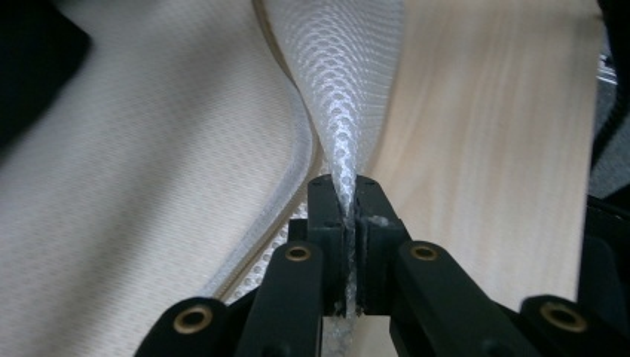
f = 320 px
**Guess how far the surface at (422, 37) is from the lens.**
6.1 inches, roughly.

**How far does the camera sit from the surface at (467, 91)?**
Approximately 5.7 inches.

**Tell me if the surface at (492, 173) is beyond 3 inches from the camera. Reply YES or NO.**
YES.

